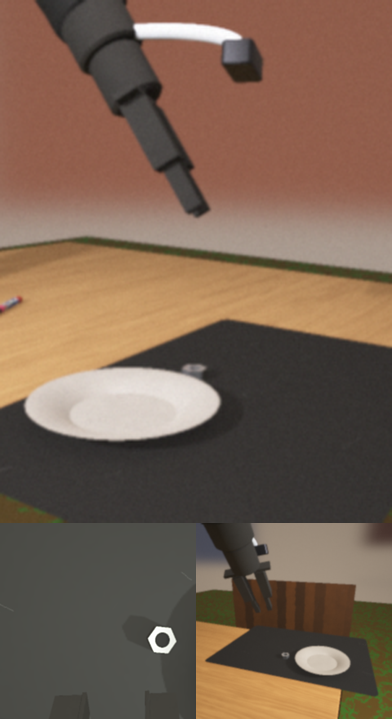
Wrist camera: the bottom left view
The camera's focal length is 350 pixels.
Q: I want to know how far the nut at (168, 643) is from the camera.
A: approx. 26.9cm
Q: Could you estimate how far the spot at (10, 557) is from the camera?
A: approx. 26.5cm
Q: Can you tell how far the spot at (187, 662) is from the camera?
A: approx. 27.7cm
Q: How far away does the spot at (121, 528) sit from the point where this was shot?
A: approx. 27.1cm
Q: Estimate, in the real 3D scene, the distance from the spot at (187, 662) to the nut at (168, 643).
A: approx. 2.5cm
